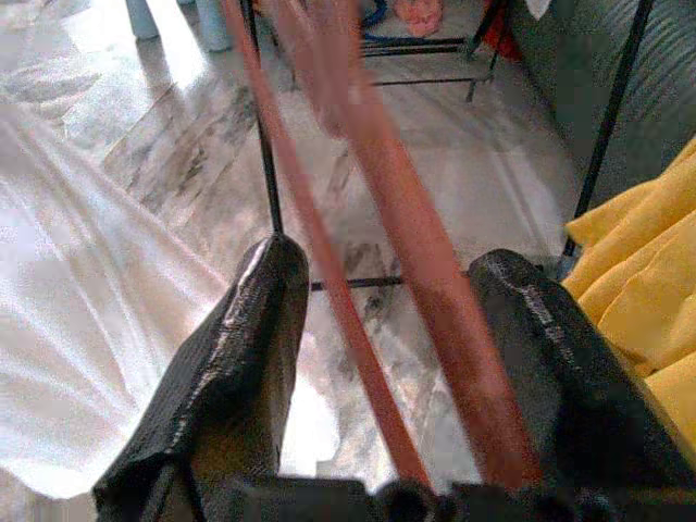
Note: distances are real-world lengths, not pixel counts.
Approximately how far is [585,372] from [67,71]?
1401 millimetres

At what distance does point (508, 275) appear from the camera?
0.08 m

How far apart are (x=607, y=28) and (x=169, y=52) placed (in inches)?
40.30

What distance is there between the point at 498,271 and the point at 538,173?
3.101 feet

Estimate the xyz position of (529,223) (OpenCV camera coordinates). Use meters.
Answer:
(0.353, -0.065, 0.866)

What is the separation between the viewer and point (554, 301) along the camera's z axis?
71 mm

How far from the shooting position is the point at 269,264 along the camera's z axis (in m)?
0.08

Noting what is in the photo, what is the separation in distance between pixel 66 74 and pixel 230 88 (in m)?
0.43

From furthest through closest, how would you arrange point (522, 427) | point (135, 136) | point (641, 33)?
point (135, 136) > point (641, 33) > point (522, 427)

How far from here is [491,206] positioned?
887 mm

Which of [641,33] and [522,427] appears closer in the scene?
[522,427]

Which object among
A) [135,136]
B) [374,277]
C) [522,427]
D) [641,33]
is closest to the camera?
[522,427]

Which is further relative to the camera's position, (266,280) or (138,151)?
(138,151)

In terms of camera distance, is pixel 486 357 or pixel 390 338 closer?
pixel 486 357

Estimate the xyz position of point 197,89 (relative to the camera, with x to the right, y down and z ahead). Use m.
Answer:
(-0.377, -0.414, 1.094)

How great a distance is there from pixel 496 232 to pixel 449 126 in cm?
29.4

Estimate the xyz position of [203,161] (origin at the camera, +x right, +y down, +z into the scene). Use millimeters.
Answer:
(-320, -209, 971)

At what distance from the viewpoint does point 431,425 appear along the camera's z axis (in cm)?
68.3

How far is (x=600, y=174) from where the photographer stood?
81.4 cm

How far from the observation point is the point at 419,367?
734mm

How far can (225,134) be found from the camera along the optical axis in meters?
1.01

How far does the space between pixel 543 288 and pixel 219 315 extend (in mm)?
54

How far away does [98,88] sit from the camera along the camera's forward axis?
1.10 m
